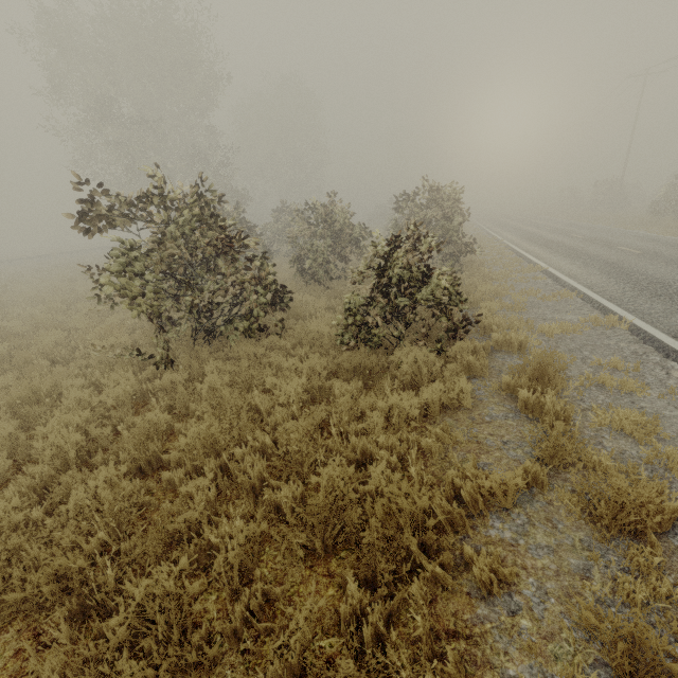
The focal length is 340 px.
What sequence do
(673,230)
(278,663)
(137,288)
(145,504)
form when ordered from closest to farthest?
(278,663), (145,504), (137,288), (673,230)

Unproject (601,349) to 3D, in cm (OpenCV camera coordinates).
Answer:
(491, 19, 635)

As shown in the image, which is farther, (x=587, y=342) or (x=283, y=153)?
(x=283, y=153)

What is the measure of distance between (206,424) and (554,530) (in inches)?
154

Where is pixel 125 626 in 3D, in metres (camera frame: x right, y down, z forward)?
(-1.48, 2.00, 2.36)

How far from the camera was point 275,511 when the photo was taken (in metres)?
3.57

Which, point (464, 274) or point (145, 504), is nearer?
point (145, 504)

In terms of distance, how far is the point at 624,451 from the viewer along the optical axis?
3.88 m

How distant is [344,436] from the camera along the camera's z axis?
4.72 metres

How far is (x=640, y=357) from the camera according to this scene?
19.4 feet

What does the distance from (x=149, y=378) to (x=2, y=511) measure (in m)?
3.33

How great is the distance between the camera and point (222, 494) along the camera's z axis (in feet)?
13.0

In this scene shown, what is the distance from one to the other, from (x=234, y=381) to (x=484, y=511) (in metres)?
4.59

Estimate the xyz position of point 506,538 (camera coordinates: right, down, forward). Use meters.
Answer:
(1.52, 1.80, 3.06)

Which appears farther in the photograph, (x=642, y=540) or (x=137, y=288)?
(x=137, y=288)

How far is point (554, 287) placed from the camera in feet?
34.5

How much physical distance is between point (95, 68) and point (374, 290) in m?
28.4

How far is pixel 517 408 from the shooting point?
15.9 ft

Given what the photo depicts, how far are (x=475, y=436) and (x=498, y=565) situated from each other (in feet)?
6.15

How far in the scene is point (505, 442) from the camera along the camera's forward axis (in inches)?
166

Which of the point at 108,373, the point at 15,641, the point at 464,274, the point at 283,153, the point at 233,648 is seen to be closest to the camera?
the point at 233,648

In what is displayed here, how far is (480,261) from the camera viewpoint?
1438cm

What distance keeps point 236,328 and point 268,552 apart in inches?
211
